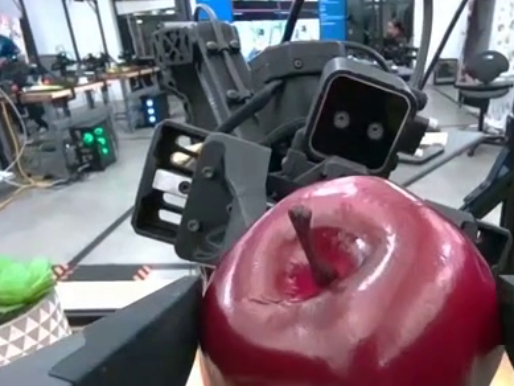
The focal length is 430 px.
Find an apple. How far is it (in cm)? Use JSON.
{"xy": [350, 340], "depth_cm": 8.3}
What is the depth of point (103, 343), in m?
0.071
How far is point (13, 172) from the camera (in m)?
4.141
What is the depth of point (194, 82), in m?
0.430
